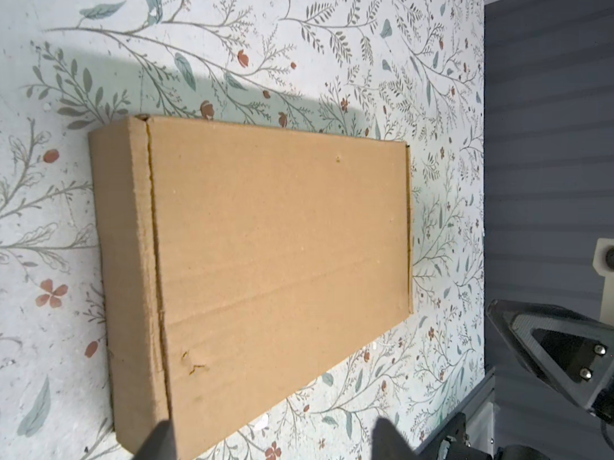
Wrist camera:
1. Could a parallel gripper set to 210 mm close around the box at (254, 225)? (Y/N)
Y
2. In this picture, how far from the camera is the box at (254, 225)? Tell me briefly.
It's about 222 mm away.
